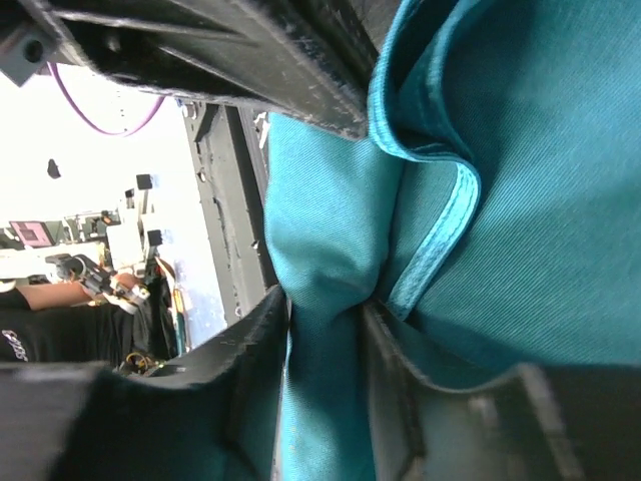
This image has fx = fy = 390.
Seen from the camera, the point at x=547, y=37 lies at a depth of 0.080 m.
Measured point to point, the point at x=145, y=142 and the point at x=144, y=330 are 0.561 m apart.
The point at x=145, y=142 is more remote from the camera than the point at x=420, y=310 by 0.533 m.
From where the picture was taken, the point at x=540, y=199 is about 0.088 m away.
The camera is separated from the point at x=7, y=234 by 2.513 m.
The scene depth at the point at x=588, y=97 is 0.076 m.
